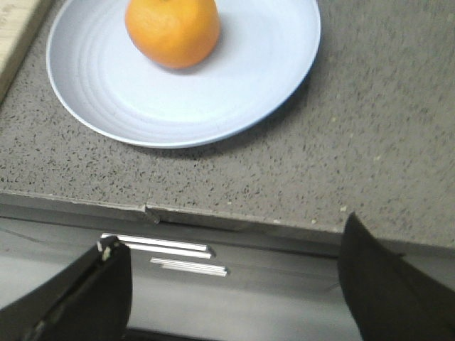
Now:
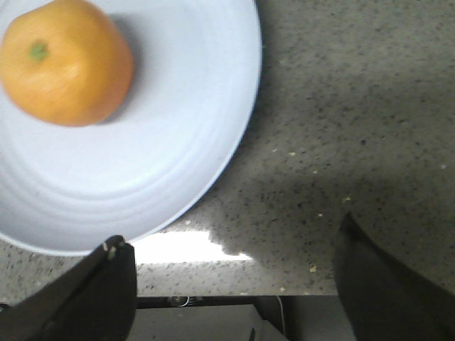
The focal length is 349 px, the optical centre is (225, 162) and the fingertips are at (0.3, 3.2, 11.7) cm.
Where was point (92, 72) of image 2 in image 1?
[198, 17]
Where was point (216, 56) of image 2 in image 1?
[280, 44]
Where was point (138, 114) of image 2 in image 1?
[211, 73]
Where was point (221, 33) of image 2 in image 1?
[287, 30]
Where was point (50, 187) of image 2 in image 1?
[127, 111]
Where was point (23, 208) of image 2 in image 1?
[100, 118]
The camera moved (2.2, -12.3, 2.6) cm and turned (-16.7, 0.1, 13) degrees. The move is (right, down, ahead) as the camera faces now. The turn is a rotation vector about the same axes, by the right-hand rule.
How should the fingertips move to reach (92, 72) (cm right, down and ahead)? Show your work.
In image 1: (198, 17)
Lens distortion: small
Without the rotation = (198, 17) rotated by (16.7, -0.1, -13) degrees = (141, -109)
Disparity in y = -109 - 72 = -181 px
Pixels from centre = -109 - 162 = -271 px
Depth = (focal length * move down - pixels from centre * move ahead) / disparity = (349 * (-12.3) - (-271) * 2.6) / (-181) = (-4292.7 - (-704.6)) / (-181) = -3588.1 / (-181) = 19.8 cm
Right of the camera = (x - centre x) * depth / focal length = (92 - 225) * 19.8 / 349 = -7.5 cm
Down from the camera = (y - centre y) * depth / focal length = (72 - 162) * 19.8 / 349 = -5.1 cm
From the fingertips = (right, down, depth) - fingertips = (-7.5, -5.1, 19.8) - (0.3, 3.2, 11.7) = (-7.8, -8.3, 8.1) cm
If I closed now, would that point be between the fingertips? no
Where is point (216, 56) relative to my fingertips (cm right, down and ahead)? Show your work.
In image 1: (280, 44)
Lens distortion: small
Without the rotation = (280, 44) rotated by (16.7, -0.1, -13) degrees = (243, -97)
Disparity in y = -97 - 56 = -153 px
Pixels from centre = -97 - 162 = -259 px
Depth = (focal length * move down - pixels from centre * move ahead) / disparity = (349 * (-12.3) - (-259) * 2.6) / (-153) = (-4292.7 - (-673.4)) / (-153) = -3619.3 / (-153) = 23.7 cm
Right of the camera = (x - centre x) * depth / focal length = (216 - 225) * 23.7 / 349 = -0.6 cm
Down from the camera = (y - centre y) * depth / focal length = (56 - 162) * 23.7 / 349 = -7.2 cm
From the fingertips = (right, down, depth) - fingertips = (-0.6, -7.2, 23.7) - (0.3, 3.2, 11.7) = (-0.9, -10.4, 12.0) cm
If I closed now, would that point be between the fingertips? no
